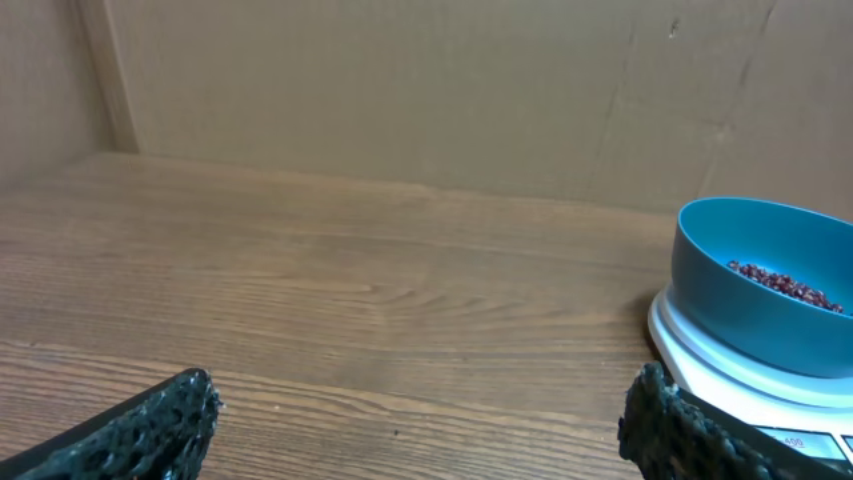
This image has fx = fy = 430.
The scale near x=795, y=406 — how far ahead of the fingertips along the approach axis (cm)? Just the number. 13
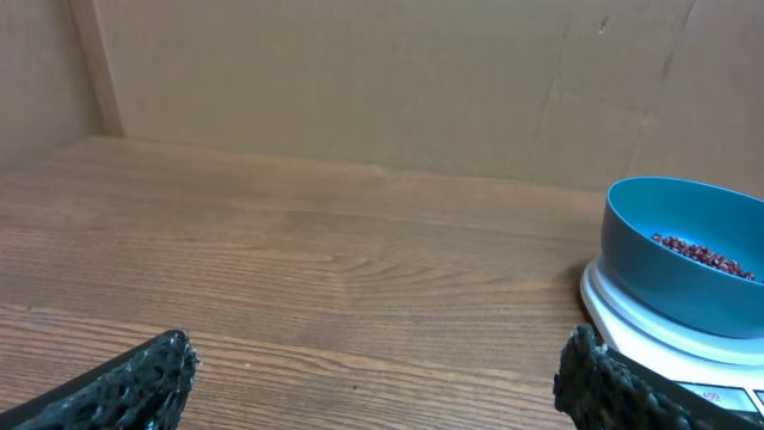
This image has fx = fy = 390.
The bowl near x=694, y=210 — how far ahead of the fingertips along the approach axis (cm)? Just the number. 27
